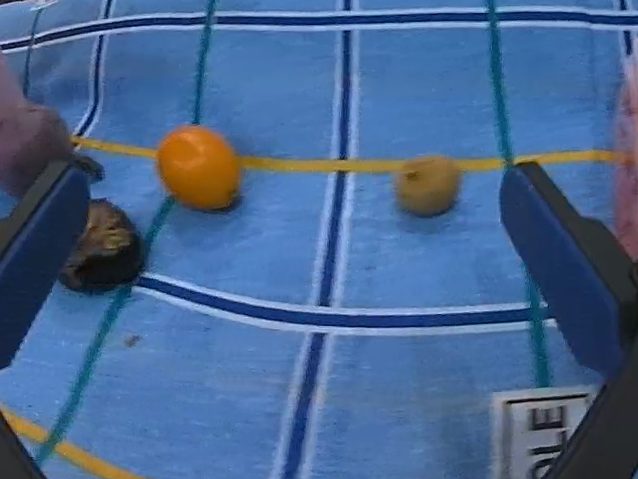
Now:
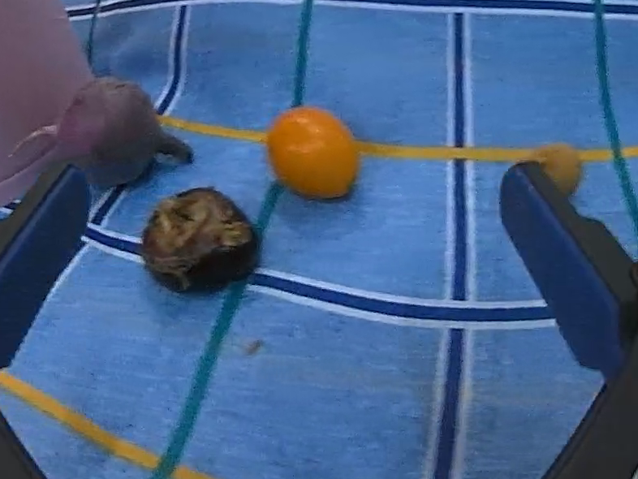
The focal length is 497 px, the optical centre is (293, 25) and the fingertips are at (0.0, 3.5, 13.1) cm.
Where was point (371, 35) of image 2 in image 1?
[264, 55]
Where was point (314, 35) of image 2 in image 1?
[212, 58]
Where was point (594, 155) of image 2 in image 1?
[477, 164]
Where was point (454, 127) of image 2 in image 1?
[339, 140]
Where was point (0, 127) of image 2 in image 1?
out of view
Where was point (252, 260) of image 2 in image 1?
[137, 264]
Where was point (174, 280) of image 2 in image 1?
[68, 279]
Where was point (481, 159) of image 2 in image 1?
[362, 171]
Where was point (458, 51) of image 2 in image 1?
[346, 67]
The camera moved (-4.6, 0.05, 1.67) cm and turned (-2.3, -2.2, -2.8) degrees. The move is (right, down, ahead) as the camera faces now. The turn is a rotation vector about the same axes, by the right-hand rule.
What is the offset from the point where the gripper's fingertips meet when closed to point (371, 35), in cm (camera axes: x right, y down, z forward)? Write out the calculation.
Same point in image 1: (264, 55)
Lens distortion: small
Without the rotation = (264, 55) rotated by (2.3, 2.2, 2.8) degrees = (282, 34)
Parallax in x = 282 − 371 = -89 px
Pixels from centre = 282 − 293 = -11 px
Depth = (focal length × move right − pixels from centre × move ahead) ÷ parallax = (497 × (-4.6) − (-11) × 1.67) ÷ (-89) = (-2286.2 − (-18.37)) ÷ (-89) = -2267.83 ÷ (-89) = 25.5 cm
Right of the camera = (x − centre x) × depth ÷ focal length = (371 − 293) × 25.5 ÷ 497 = 4.0 cm
Down from the camera = (y − centre y) × depth ÷ focal length = (35 − 25) × 25.5 ÷ 497 = 0.5 cm
From the fingertips = (right, down, depth) − fingertips = (4.0, 0.5, 25.5) − (0.0, 3.5, 13.1) = (4.0, -3.0, 12.4) cm
Between the fingers? no
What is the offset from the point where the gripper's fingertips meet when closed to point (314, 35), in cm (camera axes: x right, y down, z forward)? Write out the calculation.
Same point in image 1: (212, 58)
Lens distortion: small
Without the rotation = (212, 58) rotated by (2.3, 2.2, 2.8) degrees = (231, 34)
Parallax in x = 231 − 314 = -83 px
Pixels from centre = 231 − 293 = -62 px
Depth = (focal length × move right − pixels from centre × move ahead) ÷ parallax = (497 × (-4.6) − (-62) × 1.67) ÷ (-83) = (-2286.2 − (-103.54)) ÷ (-83) = -2182.66 ÷ (-83) = 26.3 cm
Right of the camera = (x − centre x) × depth ÷ focal length = (314 − 293) × 26.3 ÷ 497 = 1.1 cm
Down from the camera = (y − centre y) × depth ÷ focal length = (35 − 25) × 26.3 ÷ 497 = 0.5 cm
From the fingertips = (right, down, depth) − fingertips = (1.1, 0.5, 26.3) − (0.0, 3.5, 13.1) = (1.1, -3.0, 13.2) cm
Between the fingers? no
